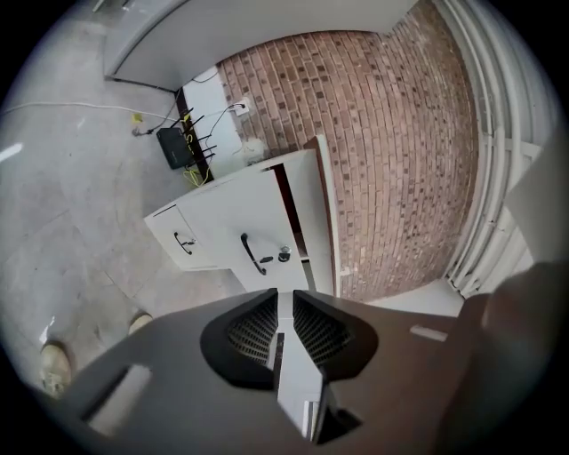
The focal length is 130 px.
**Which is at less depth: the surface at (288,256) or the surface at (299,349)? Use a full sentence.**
When the surface at (288,256) and the surface at (299,349) are compared by distance to the camera, the closer is the surface at (288,256).

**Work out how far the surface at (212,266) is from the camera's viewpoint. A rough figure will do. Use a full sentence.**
Looking through the camera, the surface at (212,266) is about 53 centimeters away.

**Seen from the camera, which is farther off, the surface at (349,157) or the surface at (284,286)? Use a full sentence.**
Of the surface at (349,157) and the surface at (284,286), the one with the larger depth is the surface at (349,157).

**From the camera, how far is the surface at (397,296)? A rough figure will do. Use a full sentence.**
The surface at (397,296) lies at roughly 142 centimeters from the camera.

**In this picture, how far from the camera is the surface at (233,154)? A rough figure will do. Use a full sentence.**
The surface at (233,154) appears at a camera distance of 80 centimeters.

